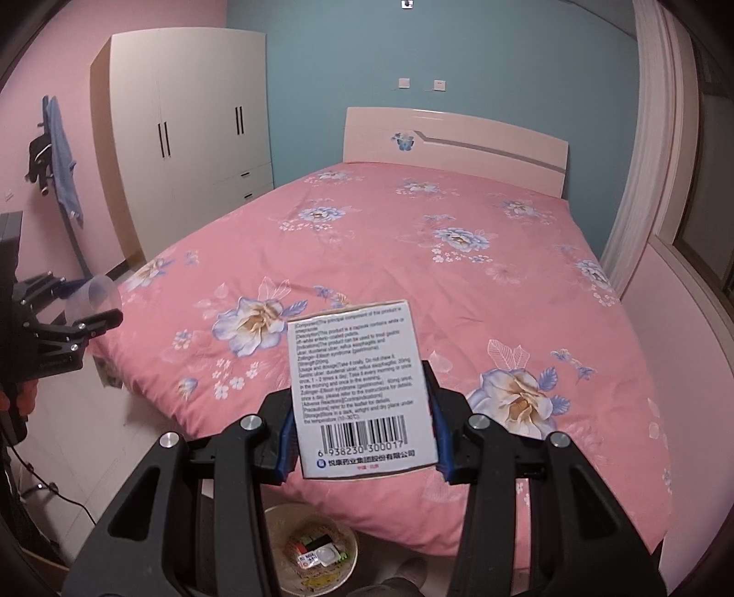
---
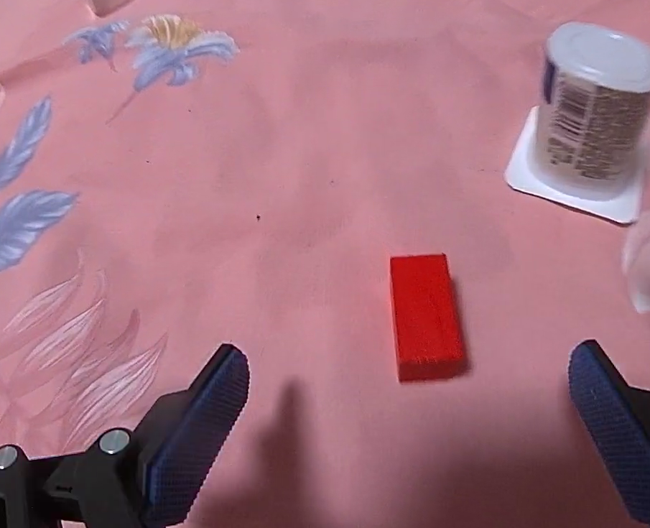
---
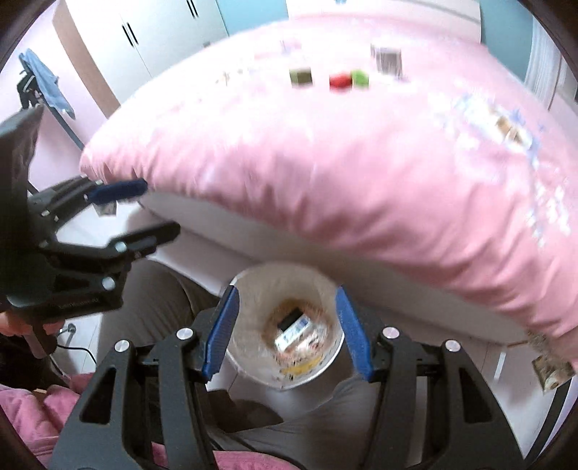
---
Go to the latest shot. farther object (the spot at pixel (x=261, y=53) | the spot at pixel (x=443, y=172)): The spot at pixel (x=261, y=53)
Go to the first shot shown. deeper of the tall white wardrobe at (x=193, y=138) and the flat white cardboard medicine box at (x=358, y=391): The tall white wardrobe
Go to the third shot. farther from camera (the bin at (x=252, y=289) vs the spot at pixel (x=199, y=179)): The bin at (x=252, y=289)
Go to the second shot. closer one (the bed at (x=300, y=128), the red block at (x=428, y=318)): The red block
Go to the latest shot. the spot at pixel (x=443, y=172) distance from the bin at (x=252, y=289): 44 centimeters
